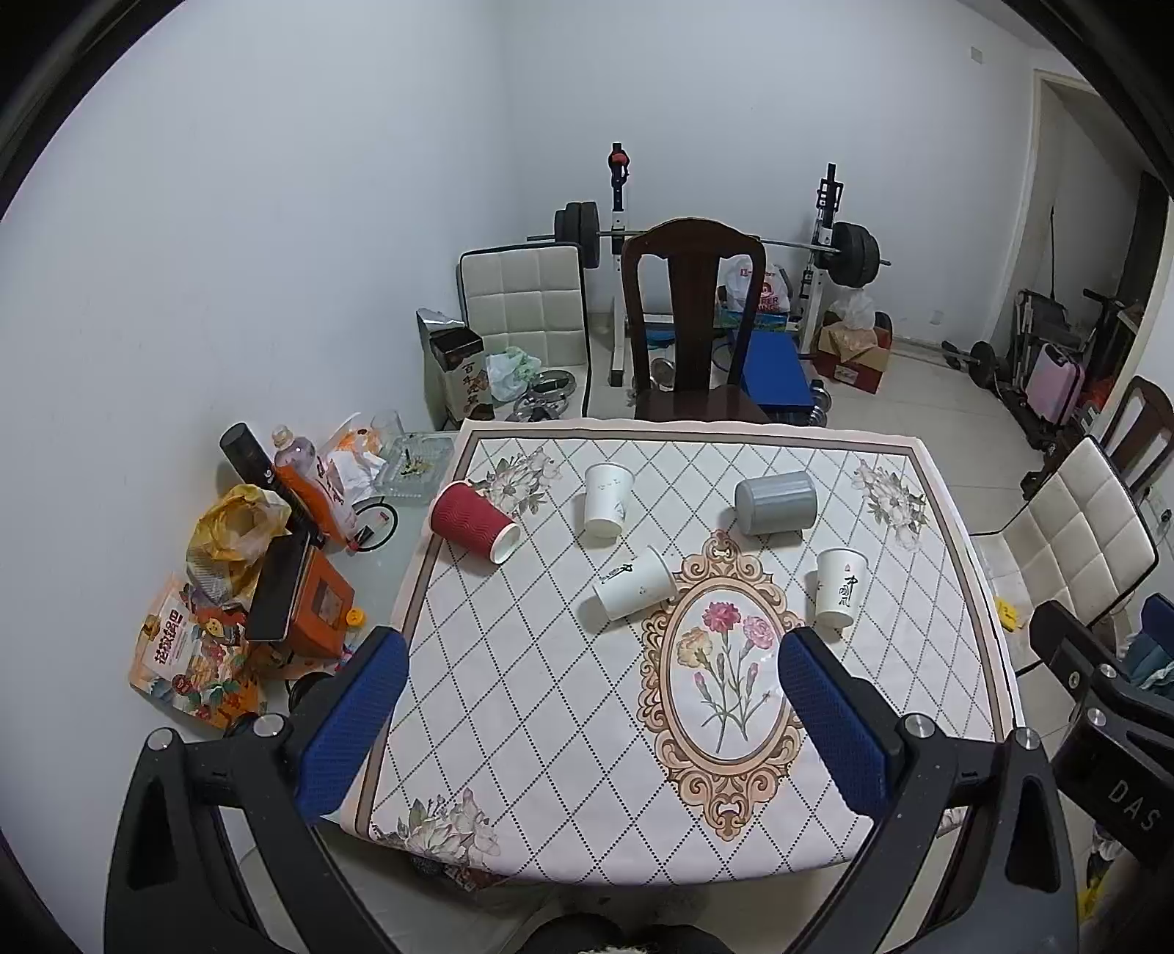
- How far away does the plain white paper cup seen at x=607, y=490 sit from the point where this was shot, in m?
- 0.555 metres
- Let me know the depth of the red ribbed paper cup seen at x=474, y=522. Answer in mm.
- 527 millimetres
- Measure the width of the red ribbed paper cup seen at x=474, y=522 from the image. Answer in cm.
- 6.7 centimetres
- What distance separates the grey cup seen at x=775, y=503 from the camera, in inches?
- 20.0 inches
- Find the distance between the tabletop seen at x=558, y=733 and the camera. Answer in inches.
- 16.0 inches
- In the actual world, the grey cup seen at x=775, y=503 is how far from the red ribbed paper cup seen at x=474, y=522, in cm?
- 36.3 centimetres
